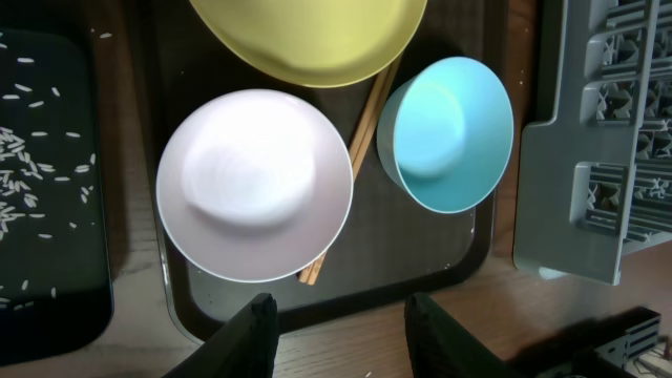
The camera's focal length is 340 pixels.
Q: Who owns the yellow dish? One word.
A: Unknown
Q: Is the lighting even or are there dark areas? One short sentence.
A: The lighting is uneven, with dim, shadowy areas in places.
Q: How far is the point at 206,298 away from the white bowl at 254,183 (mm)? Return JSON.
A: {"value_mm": 93}
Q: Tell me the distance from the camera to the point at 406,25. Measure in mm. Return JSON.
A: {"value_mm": 261}
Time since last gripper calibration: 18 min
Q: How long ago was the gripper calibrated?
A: 18 min ago
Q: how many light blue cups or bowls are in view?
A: just one
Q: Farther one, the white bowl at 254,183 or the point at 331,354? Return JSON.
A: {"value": "point at 331,354"}
